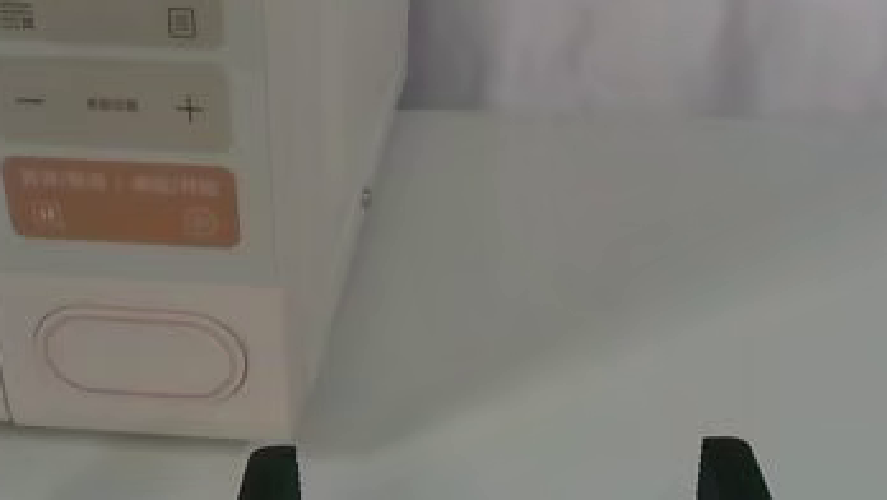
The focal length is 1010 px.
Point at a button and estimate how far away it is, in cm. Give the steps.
Position in the image: (179, 355)
Edge pixels: (41, 347), (244, 360)
Apparent span = √((244 - 41)² + (360 - 347)²) = 203 px
Actual span ≈ 5.5 cm
Distance = focal length × actual span / apparent span = 1010 × 5.5 / 203 = 27.4 cm
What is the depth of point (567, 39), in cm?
59.1
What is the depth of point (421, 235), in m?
0.41
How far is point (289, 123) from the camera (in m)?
0.24
